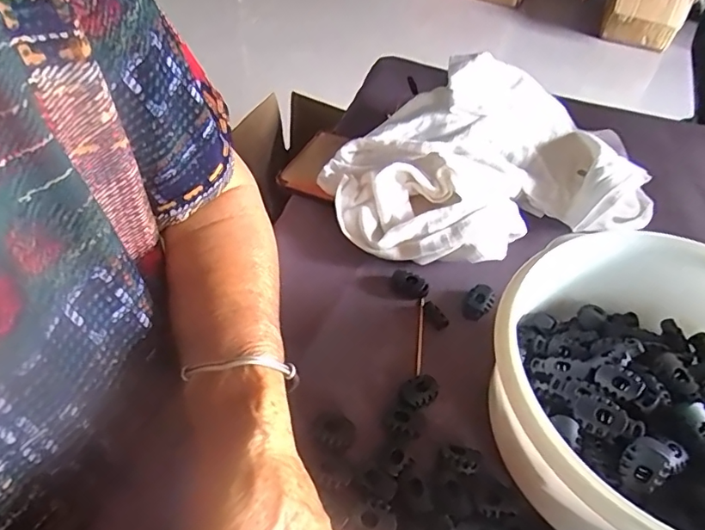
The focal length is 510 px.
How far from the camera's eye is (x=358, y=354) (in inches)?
11.91

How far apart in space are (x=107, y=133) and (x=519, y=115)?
0.29 metres

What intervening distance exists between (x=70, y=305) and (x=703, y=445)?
0.29 metres

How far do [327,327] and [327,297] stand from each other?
23mm

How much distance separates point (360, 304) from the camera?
1.083 feet

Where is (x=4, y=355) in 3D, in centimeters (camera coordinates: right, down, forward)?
(-13.9, 3.6, 20.3)

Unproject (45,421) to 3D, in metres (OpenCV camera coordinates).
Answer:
(-0.136, 0.069, 0.226)

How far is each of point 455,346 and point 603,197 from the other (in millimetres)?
145

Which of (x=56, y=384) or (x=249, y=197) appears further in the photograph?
(x=249, y=197)

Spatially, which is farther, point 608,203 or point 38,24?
point 608,203

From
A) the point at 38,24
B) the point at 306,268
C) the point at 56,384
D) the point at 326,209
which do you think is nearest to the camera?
the point at 38,24

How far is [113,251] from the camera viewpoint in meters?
0.25

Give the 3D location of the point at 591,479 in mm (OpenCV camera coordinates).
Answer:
(89, 80, 190)

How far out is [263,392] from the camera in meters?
0.23

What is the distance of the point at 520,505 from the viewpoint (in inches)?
9.75

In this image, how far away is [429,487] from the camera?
0.25 meters

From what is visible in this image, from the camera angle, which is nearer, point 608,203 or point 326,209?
point 608,203

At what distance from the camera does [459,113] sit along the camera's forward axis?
1.296ft

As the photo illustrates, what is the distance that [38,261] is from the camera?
219 millimetres

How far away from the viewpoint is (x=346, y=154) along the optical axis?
395 millimetres

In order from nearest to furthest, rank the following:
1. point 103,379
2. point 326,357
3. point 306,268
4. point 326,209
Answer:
point 103,379 < point 326,357 < point 306,268 < point 326,209

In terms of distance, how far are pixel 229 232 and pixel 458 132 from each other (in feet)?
0.64

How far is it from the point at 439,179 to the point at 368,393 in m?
0.15
